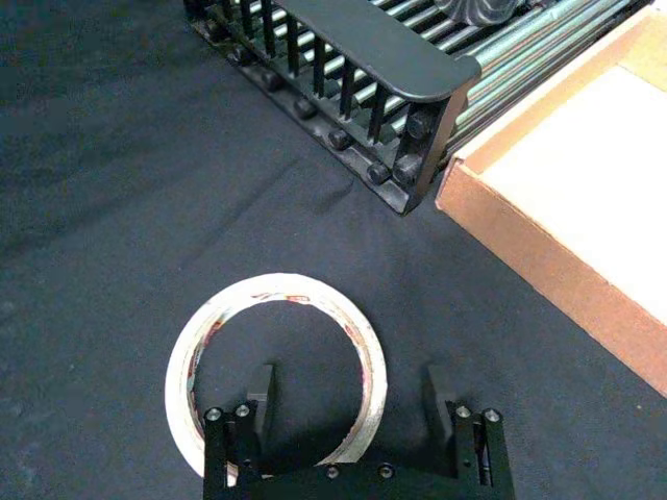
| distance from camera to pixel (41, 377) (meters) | 0.178 |
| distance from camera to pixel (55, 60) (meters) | 0.273 |
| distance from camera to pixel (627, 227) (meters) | 0.225 |
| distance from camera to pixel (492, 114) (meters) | 0.217 |
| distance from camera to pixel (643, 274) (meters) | 0.211 |
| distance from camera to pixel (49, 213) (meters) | 0.217 |
